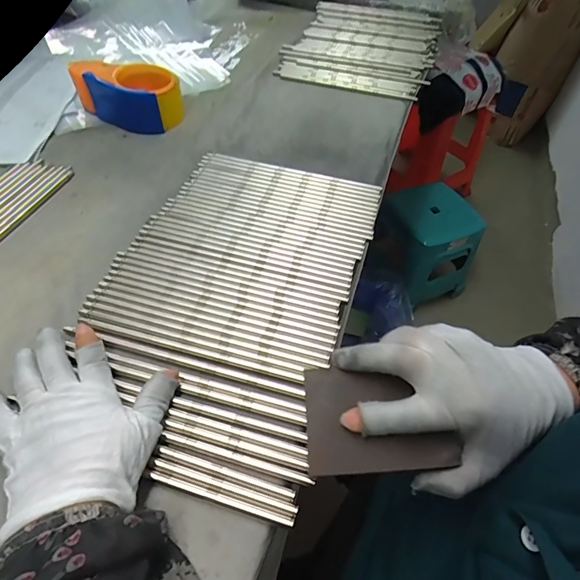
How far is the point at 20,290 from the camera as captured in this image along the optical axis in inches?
14.31

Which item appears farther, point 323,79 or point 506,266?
point 506,266

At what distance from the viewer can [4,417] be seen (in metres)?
0.27

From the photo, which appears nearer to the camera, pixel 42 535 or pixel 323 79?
pixel 42 535

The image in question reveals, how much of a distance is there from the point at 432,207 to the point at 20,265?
1047mm

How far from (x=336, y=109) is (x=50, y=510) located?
58.1cm

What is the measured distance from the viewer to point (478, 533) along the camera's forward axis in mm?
214

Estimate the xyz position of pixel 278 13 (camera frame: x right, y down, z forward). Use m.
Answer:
(-0.023, -0.581, 0.800)

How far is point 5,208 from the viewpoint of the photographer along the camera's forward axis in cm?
43.0

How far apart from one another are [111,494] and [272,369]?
0.444 feet

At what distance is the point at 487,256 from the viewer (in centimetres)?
175.9

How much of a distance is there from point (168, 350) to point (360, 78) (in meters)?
0.55

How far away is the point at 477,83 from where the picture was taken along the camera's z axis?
1.25 metres

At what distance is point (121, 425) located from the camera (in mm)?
253

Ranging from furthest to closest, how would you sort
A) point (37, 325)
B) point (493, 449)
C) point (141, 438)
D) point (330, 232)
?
point (330, 232) → point (37, 325) → point (141, 438) → point (493, 449)

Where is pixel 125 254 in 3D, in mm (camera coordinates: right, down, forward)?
(-165, -36, 389)

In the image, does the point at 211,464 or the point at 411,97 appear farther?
the point at 411,97

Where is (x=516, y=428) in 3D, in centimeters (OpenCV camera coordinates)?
(14.0, 8.6, 23.2)

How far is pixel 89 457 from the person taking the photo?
23.3cm

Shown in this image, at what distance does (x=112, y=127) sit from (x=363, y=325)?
2.951 ft

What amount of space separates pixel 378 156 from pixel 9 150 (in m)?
0.47

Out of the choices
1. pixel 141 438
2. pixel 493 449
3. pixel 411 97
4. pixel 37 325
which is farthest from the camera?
pixel 411 97

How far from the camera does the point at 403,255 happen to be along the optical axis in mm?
1110
